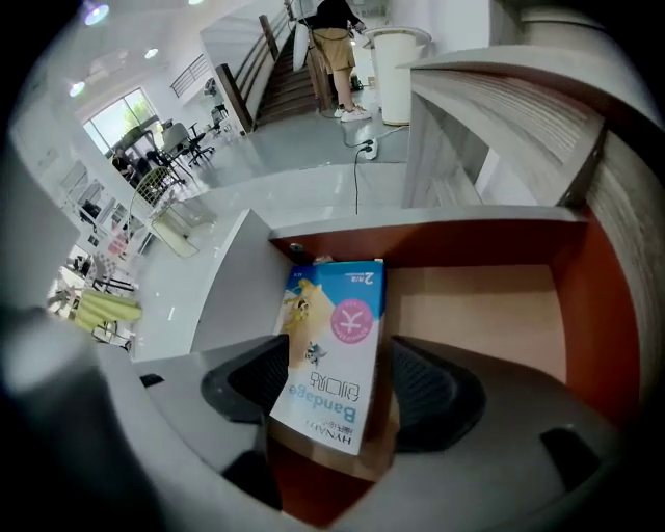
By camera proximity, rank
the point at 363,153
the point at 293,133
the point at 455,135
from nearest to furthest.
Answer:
the point at 455,135 → the point at 363,153 → the point at 293,133

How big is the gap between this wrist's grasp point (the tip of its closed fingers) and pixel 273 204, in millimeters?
1190

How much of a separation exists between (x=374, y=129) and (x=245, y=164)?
112.1 cm

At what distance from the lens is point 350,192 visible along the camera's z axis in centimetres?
89.8

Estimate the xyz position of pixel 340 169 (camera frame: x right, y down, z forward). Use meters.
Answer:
(0.021, -0.493, 0.781)

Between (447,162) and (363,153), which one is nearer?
(447,162)

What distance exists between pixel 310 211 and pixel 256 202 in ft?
1.515

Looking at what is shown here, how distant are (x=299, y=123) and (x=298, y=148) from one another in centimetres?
100.0

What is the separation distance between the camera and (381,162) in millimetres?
700

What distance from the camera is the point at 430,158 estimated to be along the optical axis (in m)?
0.526

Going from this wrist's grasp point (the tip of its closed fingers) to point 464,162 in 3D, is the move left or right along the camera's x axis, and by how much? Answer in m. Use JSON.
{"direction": "right", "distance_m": 0.549}

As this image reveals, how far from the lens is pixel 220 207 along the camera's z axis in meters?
1.212

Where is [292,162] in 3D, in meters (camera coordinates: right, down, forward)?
(-0.288, -0.641, 0.906)

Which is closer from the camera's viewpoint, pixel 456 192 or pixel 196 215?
pixel 456 192

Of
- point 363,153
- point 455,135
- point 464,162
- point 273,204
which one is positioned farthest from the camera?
point 273,204

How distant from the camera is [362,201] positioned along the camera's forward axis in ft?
3.052

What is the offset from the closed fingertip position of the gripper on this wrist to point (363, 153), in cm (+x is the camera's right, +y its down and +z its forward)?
(15.0, -63.0, 63.2)

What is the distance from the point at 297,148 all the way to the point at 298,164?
329mm

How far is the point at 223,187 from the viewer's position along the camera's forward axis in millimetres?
1013

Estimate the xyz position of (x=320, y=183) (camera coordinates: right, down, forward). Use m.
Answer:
(-0.096, -0.464, 0.881)

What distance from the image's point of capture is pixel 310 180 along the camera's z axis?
87.5 cm

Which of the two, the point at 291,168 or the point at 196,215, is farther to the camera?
the point at 196,215

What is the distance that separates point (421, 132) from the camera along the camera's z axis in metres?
0.451

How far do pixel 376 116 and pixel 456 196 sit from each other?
4.279 ft

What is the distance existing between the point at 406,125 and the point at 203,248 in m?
2.025

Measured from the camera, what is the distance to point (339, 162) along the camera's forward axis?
30.39 inches
